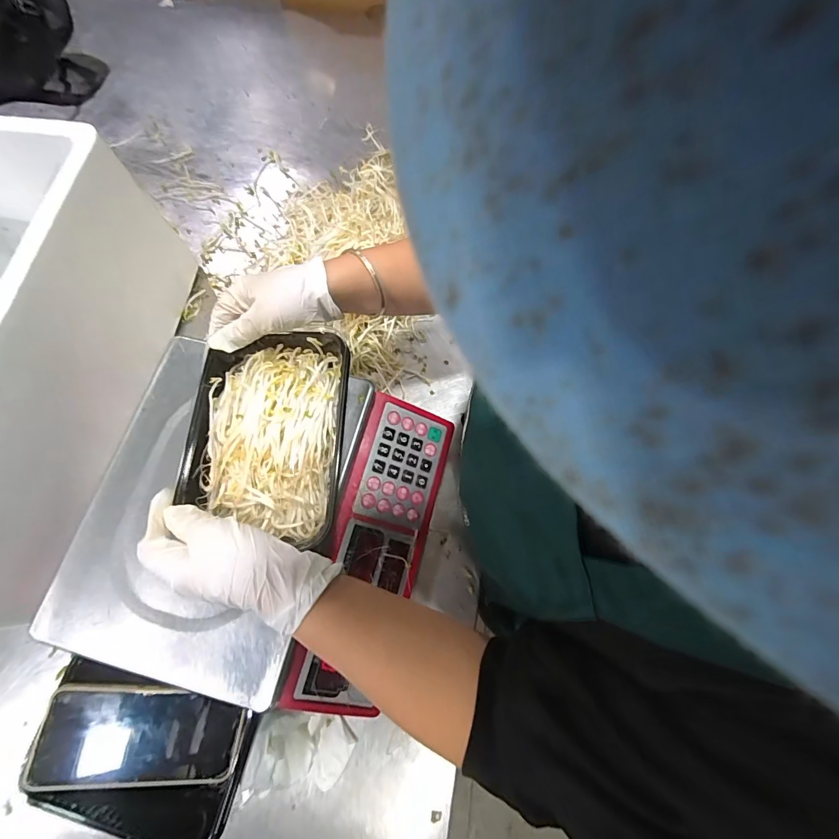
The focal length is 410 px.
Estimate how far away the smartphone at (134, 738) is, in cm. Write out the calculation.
Edge pixels: (35, 740), (243, 738)
Real size across the view ≈ 18.8 cm
Apparent size = √((243 - 35)² + (740 - 738)²) = 208 px
Depth = focal length · real size / apparent size = 410 · 18.8 / 208 = 37.1 cm
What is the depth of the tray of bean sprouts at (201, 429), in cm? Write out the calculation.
Edge pixels: (300, 331), (300, 549)
Real size across the view ≈ 17.9 cm
Apparent size = 549 - 331 = 218 px
Depth = focal length · real size / apparent size = 410 · 17.9 / 218 = 33.7 cm
